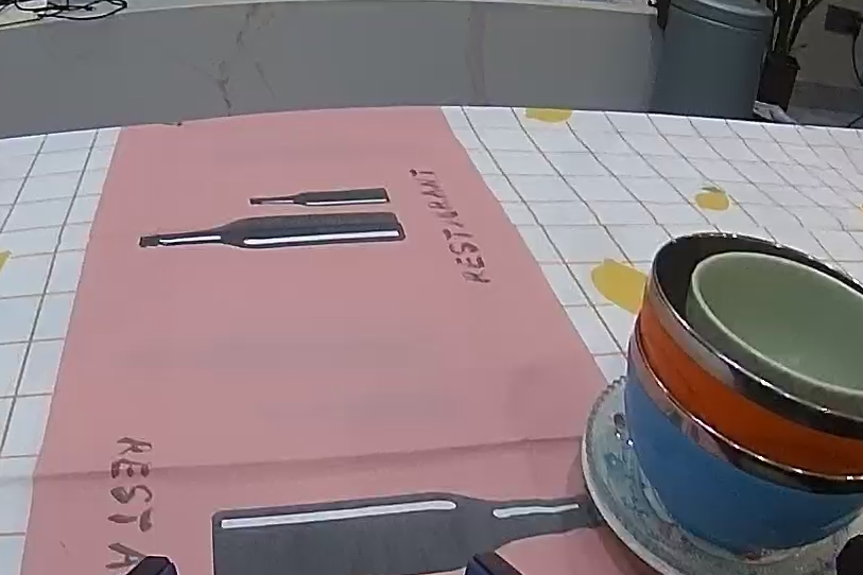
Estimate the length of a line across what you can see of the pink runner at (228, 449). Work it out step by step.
Physical size ≈ 24.4 cm
Opposite edges: (49, 418), (558, 507)
Size in pixels = sqrt((558 - 49)^2 + (507 - 418)^2) = 517 px
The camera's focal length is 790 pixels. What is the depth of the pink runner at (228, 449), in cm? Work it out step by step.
Depth = focal length * physical size / size in pixels = 790 * 24.4 / 517 = 37.3 cm
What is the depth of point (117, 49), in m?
1.48
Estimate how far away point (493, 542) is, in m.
0.32
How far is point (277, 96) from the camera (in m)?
1.61
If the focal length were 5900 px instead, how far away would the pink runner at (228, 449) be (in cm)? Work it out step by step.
Depth = focal length * physical size / size in pixels = 5900 * 24.4 / 517 = 278.5 cm
